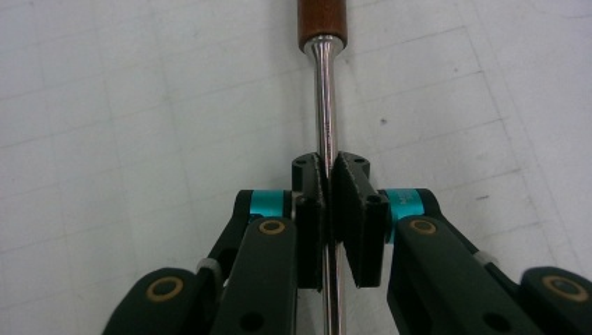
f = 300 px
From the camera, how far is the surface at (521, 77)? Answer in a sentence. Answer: Relative to the camera, the surface at (521, 77) sits at a depth of 11.5 centimeters.
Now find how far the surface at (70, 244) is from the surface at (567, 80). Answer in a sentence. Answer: The 3D distance between the surface at (567, 80) and the surface at (70, 244) comes to 19.4 centimeters.
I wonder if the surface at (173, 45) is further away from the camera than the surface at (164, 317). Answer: Yes.
